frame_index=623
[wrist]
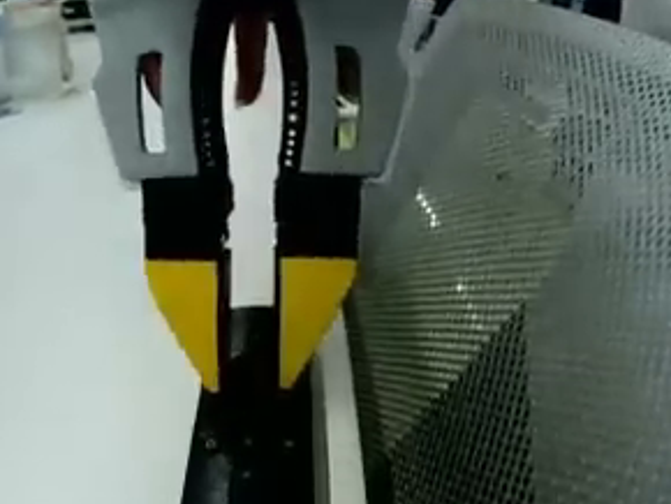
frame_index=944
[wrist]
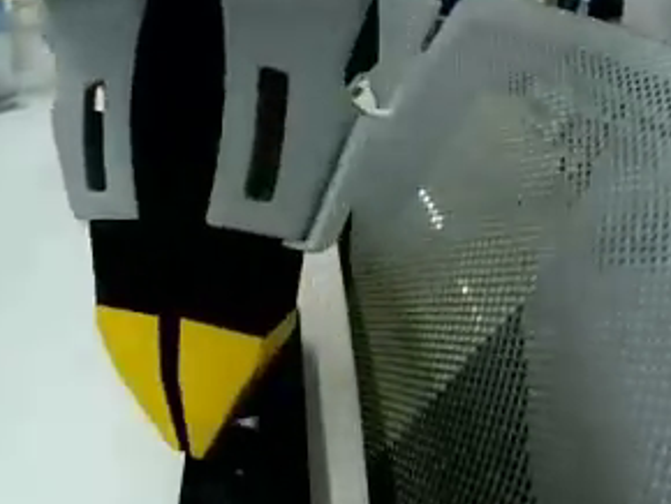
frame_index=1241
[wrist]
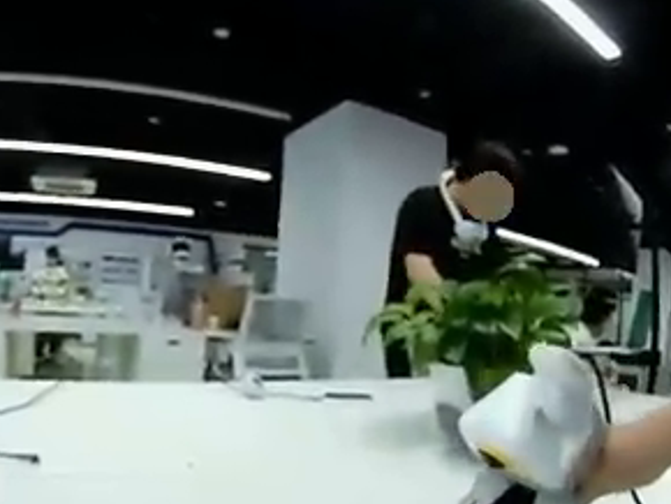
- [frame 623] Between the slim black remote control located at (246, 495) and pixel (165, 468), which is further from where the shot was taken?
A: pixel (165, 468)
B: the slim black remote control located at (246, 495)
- A
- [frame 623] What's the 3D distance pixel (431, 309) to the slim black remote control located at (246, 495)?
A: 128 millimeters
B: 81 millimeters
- A
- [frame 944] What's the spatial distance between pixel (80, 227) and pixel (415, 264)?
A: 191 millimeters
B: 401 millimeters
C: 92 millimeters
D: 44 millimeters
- A
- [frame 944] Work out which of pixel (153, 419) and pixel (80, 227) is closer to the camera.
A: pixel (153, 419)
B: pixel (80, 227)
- A
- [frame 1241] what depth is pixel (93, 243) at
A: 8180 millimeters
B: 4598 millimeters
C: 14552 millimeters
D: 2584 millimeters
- B
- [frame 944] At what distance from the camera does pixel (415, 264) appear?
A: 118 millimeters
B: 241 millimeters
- B
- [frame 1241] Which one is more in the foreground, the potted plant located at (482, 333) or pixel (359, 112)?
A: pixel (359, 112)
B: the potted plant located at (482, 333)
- B
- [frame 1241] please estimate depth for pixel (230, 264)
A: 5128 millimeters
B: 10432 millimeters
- A
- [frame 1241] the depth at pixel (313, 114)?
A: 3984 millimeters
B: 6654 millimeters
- A
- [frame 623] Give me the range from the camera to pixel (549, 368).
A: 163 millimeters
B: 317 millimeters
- A
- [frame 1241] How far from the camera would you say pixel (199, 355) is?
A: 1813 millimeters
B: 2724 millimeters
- B
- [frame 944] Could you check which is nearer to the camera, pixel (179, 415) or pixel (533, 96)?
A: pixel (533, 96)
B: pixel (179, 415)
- B
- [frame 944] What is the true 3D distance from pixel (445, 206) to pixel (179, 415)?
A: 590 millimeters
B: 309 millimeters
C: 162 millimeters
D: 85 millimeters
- C
